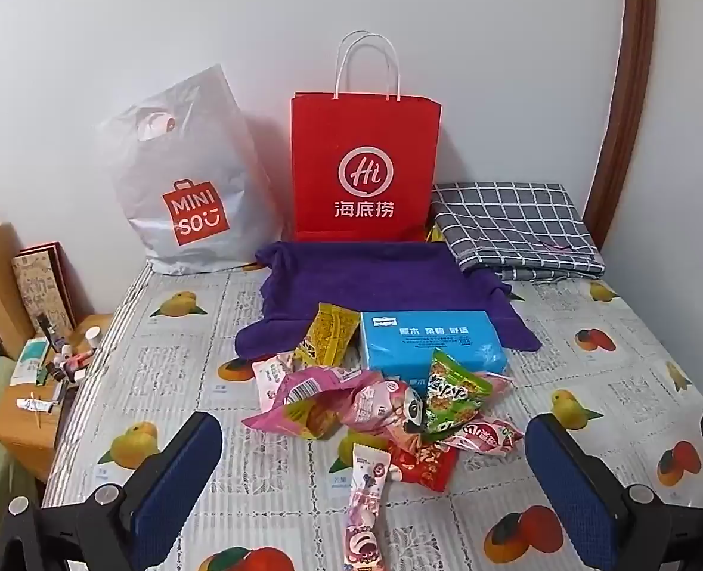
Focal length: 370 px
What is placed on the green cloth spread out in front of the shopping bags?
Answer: The cloth is purple, not green; a blue pack sits at its front.
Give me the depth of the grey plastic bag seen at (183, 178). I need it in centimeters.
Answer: 47.9 cm.
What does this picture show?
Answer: Two gripper fingers reach toward a pile of colorful snack packets on a fruit-patterned tablecloth, with a blue pack, a purple cloth, two shopping bags and a checked folded fabric behind.
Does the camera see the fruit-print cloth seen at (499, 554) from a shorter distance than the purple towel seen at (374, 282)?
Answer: Yep.
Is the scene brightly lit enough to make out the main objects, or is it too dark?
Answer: Bright enough to make them out
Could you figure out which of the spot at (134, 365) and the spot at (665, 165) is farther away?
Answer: The spot at (665, 165).
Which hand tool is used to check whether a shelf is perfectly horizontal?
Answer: A spirit level
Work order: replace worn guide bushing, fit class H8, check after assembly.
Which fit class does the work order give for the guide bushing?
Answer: The work order gives fit class H8.
